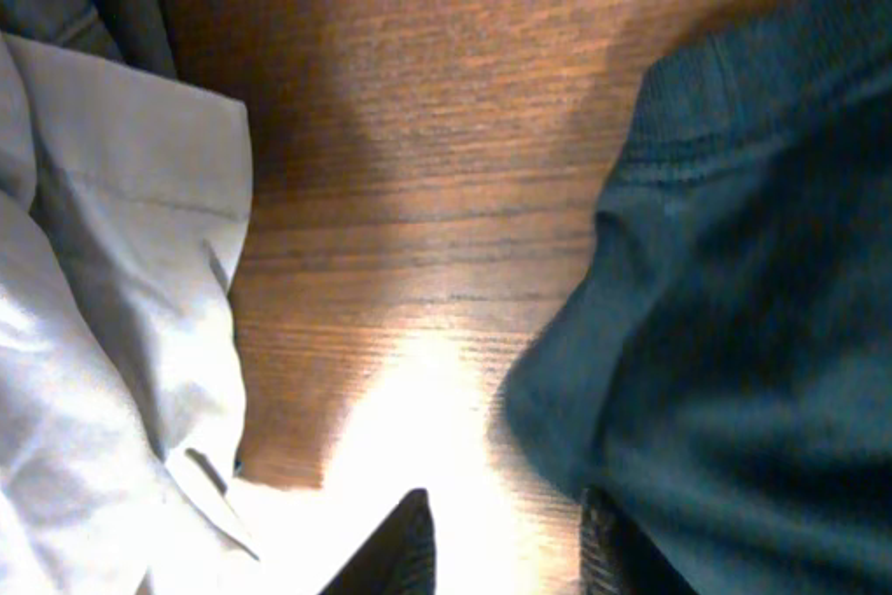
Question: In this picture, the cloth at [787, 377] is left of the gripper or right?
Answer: Right

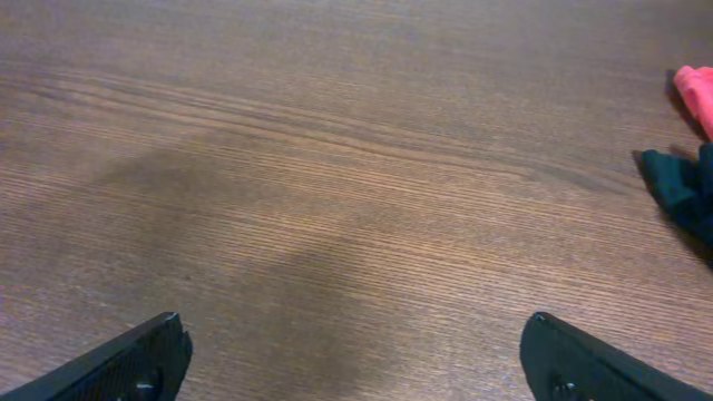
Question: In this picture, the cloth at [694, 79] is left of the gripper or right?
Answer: Right

